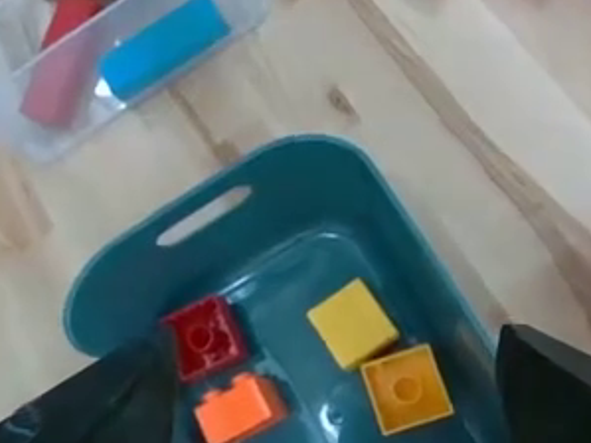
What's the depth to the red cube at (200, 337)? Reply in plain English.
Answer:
The scene depth at the red cube at (200, 337) is 30.9 centimeters.
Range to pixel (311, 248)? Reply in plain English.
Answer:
As far as I can tell, pixel (311, 248) is 32.7 centimeters from the camera.
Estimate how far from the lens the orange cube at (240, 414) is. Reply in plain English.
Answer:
The orange cube at (240, 414) appears at a camera distance of 28.1 centimeters.
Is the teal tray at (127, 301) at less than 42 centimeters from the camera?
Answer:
Yes
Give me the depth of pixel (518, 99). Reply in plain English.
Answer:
Measured from the camera, pixel (518, 99) is 32.9 centimeters away.
